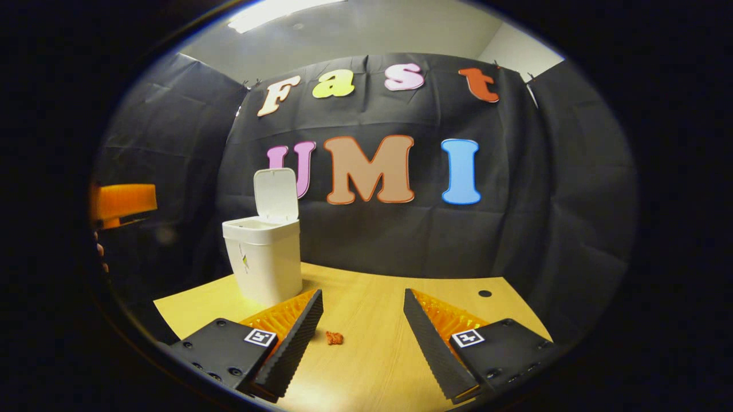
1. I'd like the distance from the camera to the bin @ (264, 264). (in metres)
0.436 m.
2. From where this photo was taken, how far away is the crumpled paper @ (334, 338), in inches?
13.3 in.
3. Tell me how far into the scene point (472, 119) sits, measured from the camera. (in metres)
0.585 m.
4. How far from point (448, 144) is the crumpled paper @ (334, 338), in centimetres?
81.3 cm.
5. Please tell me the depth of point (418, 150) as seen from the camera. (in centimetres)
67.1 cm.
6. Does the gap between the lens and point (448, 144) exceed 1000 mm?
Nope.
